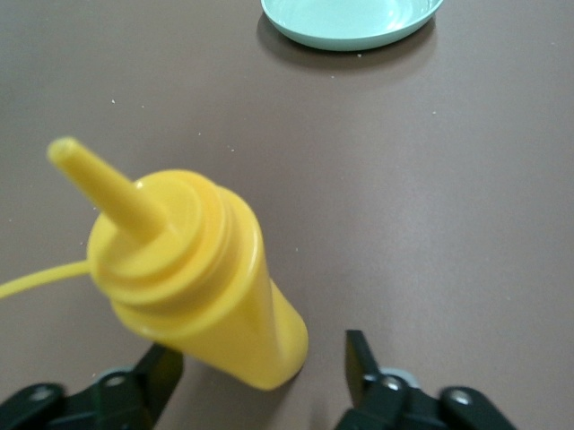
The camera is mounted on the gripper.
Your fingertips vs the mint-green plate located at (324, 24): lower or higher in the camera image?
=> lower
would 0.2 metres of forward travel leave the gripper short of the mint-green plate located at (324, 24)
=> yes
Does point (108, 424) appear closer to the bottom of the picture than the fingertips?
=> yes
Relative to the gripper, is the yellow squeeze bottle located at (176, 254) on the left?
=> yes
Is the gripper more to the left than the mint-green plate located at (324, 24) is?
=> yes
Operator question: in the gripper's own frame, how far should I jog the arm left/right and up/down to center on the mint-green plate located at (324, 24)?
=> right: 0.051 metres and up: 0.243 metres
